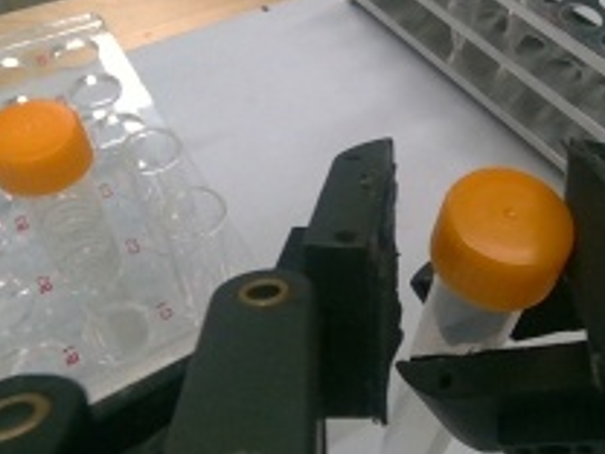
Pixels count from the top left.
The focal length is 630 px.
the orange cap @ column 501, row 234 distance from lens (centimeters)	9
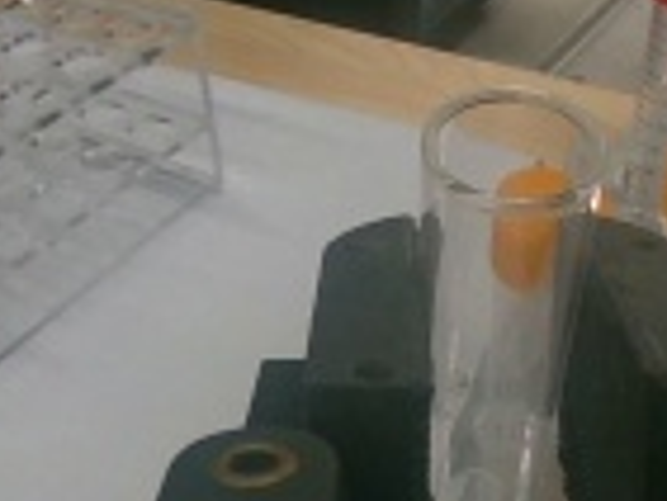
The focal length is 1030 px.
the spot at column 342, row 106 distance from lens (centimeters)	49
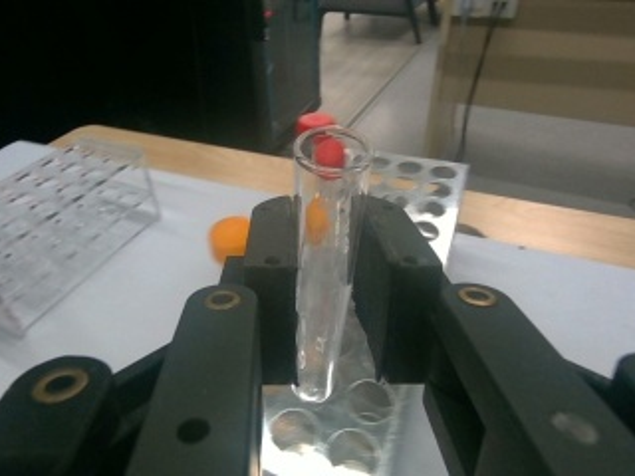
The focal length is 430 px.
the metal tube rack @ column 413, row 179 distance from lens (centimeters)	30
